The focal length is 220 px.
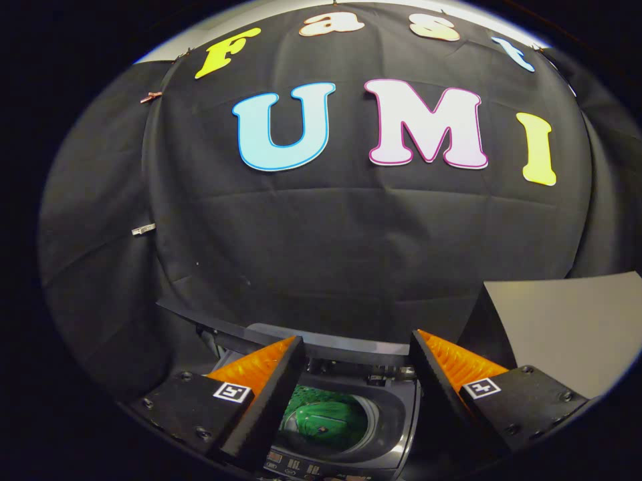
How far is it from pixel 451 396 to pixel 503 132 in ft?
2.17

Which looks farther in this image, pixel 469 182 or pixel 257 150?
pixel 257 150

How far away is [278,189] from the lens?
0.56 m

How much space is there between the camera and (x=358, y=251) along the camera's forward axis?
569 mm

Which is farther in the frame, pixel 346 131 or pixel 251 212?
pixel 251 212

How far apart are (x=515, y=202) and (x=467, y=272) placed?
27.5 cm

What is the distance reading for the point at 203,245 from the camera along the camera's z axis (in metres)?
0.69

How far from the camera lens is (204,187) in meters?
0.61

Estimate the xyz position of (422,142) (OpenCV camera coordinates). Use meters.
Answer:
(0.231, -0.277, 0.438)

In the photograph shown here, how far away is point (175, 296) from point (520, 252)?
1.34 m

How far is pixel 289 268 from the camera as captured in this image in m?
0.64

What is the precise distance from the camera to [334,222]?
1.832 ft

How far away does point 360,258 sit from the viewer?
1.886 ft

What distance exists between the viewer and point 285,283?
659 mm

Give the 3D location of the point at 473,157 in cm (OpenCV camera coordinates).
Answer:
(36.9, -25.0, 41.3)

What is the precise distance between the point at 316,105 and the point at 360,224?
0.38m

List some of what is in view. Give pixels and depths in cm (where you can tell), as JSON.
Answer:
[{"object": "pale flat panel", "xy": [576, 327]}, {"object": "black cloth wall", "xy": [352, 247], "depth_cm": 56.9}, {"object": "green garment", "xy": [324, 419]}, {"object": "raised lid", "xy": [326, 341]}, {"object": "washing machine", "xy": [402, 417]}]
